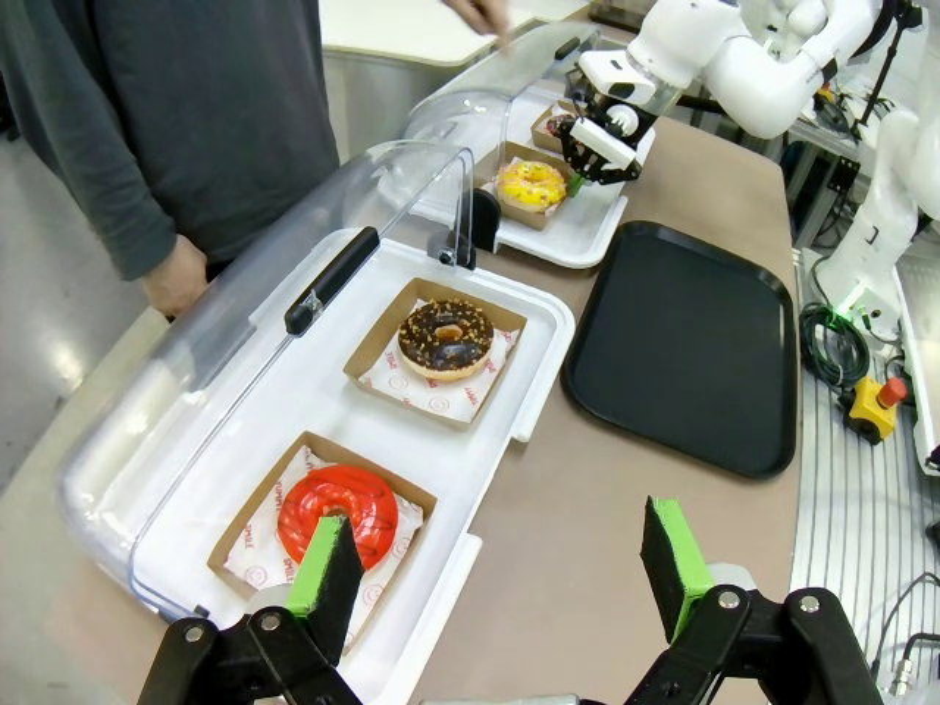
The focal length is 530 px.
- Before I do anything, I need to know how wide the yellow donut at pixel (530, 184) is. (in cm) Tell me briefly.
- Something like 9.2 centimetres.
- Tell me how far into the scene the yellow donut at pixel (530, 184) sits, measured from the camera. (in cm) Tell me briefly.
- Around 68.4 centimetres.
- Next: the black tray or the red donut at pixel (347, 491), which is closer to the camera? Tell me briefly.
- The nearer one is the red donut.
